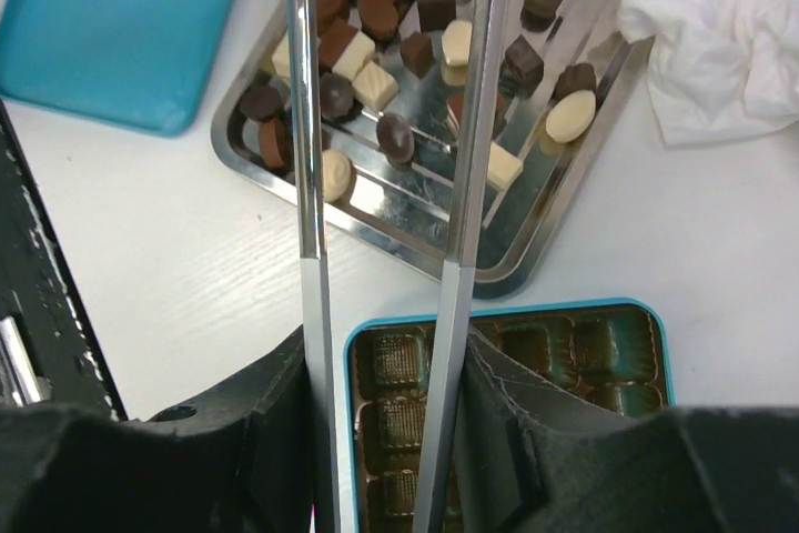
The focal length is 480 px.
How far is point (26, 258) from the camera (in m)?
0.369
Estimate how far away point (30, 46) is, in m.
0.389
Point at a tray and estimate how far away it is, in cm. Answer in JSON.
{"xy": [590, 344], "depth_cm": 27.8}
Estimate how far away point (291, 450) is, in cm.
8.5
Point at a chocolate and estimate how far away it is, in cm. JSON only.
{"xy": [417, 56], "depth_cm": 33.8}
